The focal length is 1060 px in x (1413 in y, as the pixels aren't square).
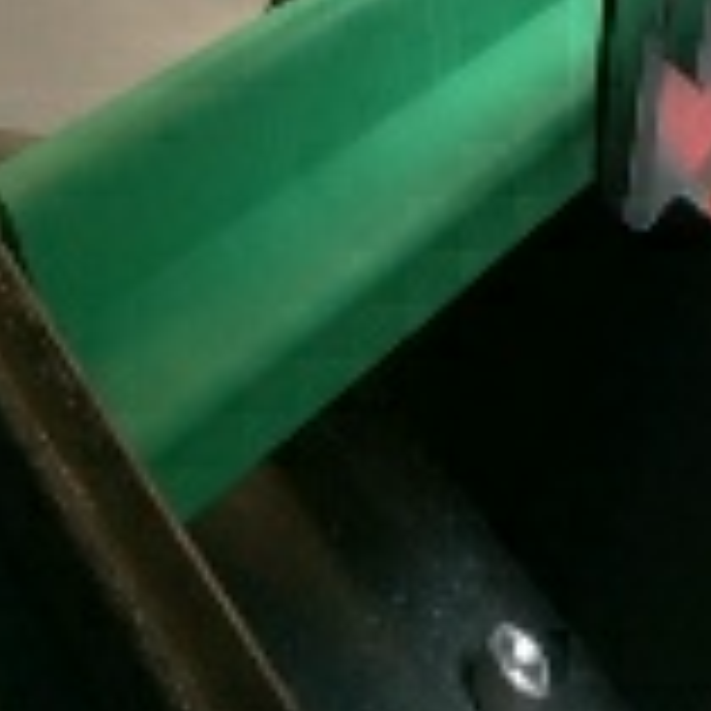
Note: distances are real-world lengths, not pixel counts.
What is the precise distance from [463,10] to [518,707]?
0.219 ft

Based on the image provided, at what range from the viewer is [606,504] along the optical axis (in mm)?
158

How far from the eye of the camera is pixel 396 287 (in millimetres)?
120

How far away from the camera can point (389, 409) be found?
17.7 cm

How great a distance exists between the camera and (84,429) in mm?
79

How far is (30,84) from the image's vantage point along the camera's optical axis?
20.1cm

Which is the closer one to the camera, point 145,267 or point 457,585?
point 145,267

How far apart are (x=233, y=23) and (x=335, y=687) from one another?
0.194m

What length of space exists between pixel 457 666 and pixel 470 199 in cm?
4.9

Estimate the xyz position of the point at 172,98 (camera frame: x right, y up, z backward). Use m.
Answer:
(-0.018, 0.020, -0.110)

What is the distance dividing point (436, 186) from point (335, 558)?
43mm

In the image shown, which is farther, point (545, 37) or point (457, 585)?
point (457, 585)

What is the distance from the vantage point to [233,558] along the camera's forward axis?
132 mm

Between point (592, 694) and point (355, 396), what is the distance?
0.051 m

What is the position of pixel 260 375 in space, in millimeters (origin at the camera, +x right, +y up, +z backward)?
(-9, -1, -112)

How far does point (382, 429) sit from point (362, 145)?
0.185 feet

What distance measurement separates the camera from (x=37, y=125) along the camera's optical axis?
0.627 ft

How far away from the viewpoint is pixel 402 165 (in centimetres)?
12.2

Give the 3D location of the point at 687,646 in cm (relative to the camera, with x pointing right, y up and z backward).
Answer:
(4.8, -3.2, -15.2)

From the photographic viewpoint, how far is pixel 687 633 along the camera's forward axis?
0.497 feet
